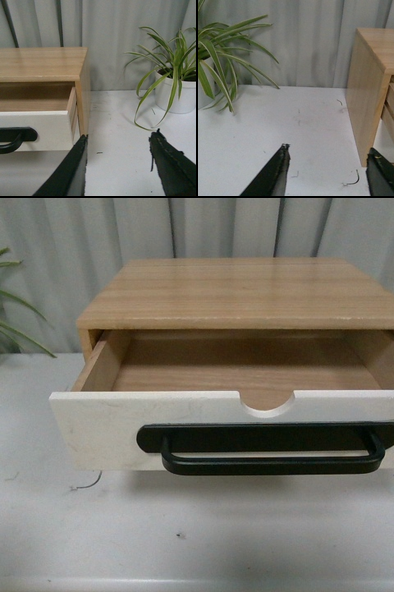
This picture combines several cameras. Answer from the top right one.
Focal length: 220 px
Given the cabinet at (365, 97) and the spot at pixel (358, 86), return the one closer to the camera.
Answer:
The cabinet at (365, 97) is nearer.
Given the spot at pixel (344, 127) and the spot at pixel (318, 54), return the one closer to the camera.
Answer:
The spot at pixel (344, 127) is nearer.
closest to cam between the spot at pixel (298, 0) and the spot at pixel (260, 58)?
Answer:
The spot at pixel (298, 0) is in front.
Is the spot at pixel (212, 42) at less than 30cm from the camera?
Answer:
no
